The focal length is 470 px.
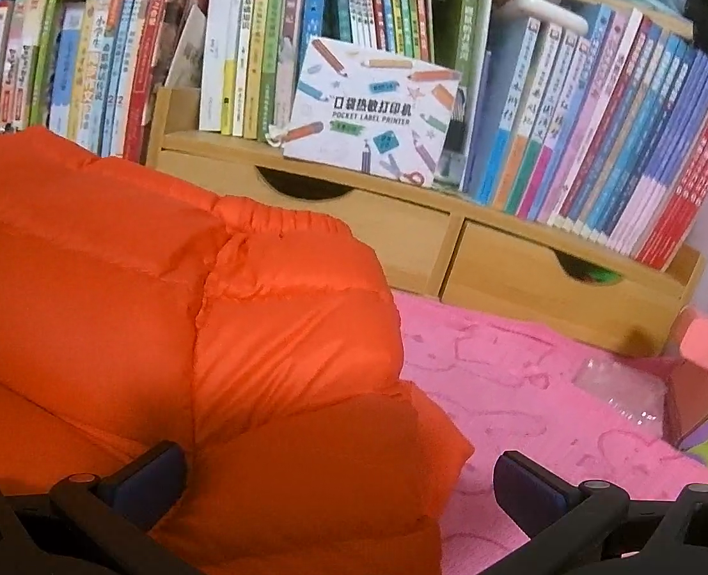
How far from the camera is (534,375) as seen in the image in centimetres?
31.1

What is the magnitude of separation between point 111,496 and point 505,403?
0.780 feet

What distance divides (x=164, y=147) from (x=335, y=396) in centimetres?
28.8

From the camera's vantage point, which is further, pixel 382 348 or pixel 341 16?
pixel 341 16

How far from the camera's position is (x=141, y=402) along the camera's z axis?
130 millimetres

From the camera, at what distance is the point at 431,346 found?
0.314 meters

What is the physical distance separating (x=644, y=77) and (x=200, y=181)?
1.277 ft

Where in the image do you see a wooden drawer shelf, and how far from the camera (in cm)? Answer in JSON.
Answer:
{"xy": [460, 233], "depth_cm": 35.9}

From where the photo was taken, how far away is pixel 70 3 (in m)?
0.330

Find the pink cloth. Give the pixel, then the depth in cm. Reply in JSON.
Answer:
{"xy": [556, 407], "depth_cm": 28.0}

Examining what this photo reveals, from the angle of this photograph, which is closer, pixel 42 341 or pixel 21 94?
pixel 42 341

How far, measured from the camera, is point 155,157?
0.343 meters

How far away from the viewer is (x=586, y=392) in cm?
30.8

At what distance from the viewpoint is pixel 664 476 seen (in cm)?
23.4

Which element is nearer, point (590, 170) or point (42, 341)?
point (42, 341)

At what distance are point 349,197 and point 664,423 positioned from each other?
0.287 m

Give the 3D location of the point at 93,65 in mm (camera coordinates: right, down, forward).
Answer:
(-225, -203, 346)

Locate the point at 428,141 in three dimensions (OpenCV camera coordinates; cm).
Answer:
(5.5, -10.9, 34.2)

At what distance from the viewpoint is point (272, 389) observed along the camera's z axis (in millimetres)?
134
